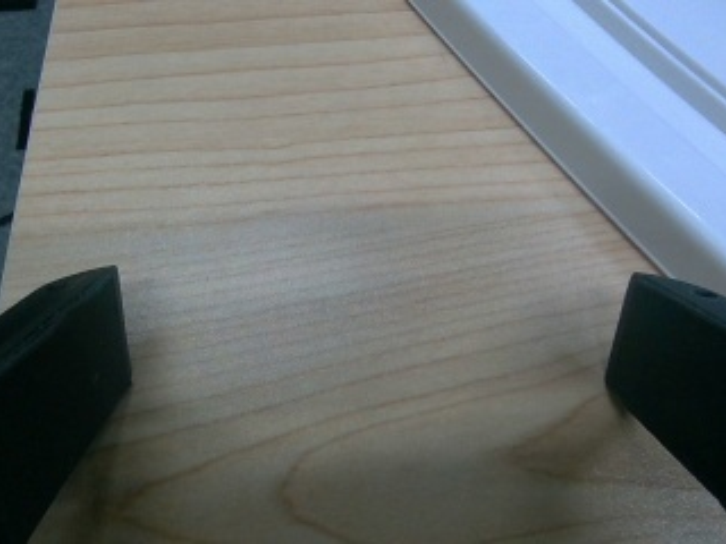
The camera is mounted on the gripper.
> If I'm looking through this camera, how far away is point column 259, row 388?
From the lens, point column 259, row 388 is about 9.4cm away.
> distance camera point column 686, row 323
The estimated depth of point column 686, row 323 from the camera is 7.5cm.
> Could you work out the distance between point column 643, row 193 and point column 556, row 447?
The segment joining point column 643, row 193 and point column 556, row 447 has a length of 5.9cm.
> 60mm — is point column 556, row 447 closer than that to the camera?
No
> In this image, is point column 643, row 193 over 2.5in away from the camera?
Yes
